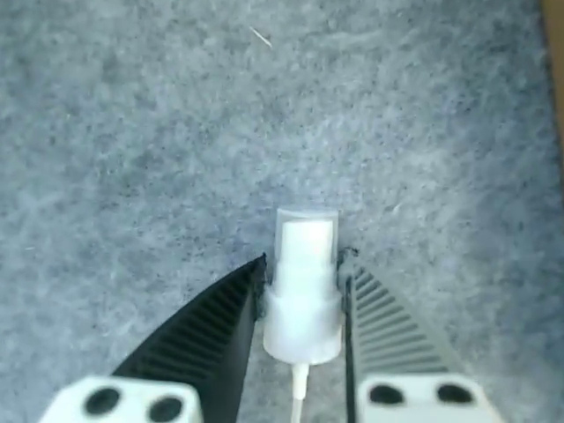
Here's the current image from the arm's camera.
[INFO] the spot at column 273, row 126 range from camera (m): 0.113
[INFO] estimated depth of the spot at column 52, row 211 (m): 0.125
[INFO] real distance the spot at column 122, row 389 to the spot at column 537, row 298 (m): 0.116
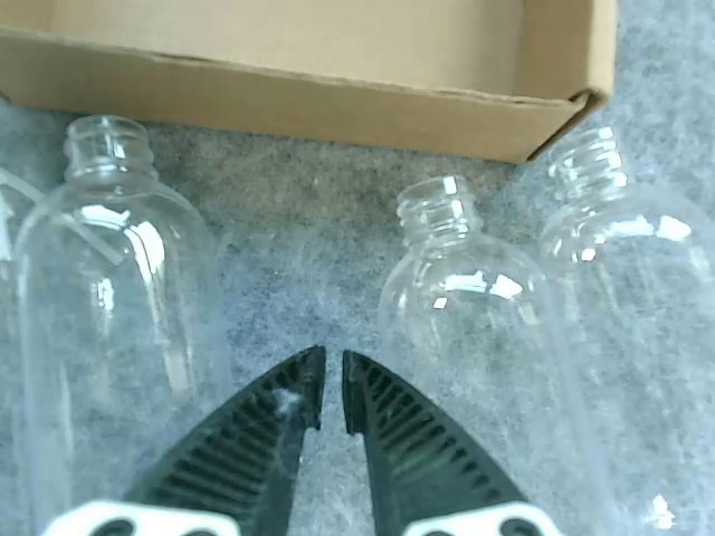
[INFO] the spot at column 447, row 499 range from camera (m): 0.081
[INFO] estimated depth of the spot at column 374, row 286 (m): 0.141
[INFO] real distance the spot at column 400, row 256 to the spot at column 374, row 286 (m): 0.011
